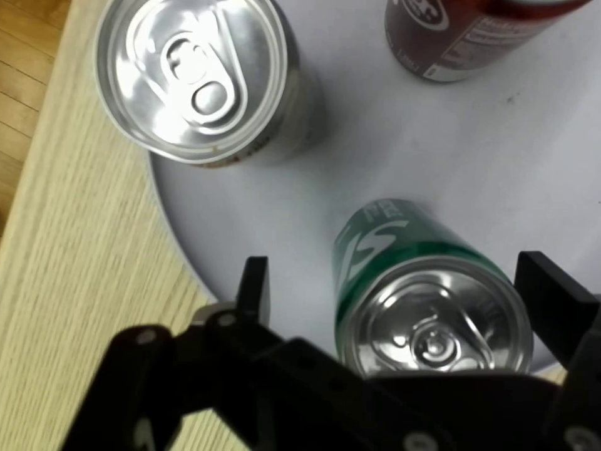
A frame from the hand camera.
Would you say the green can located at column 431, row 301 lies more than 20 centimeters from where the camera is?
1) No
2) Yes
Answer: 1
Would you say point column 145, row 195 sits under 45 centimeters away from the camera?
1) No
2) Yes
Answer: 2
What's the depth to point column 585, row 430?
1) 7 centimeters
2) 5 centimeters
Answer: 1
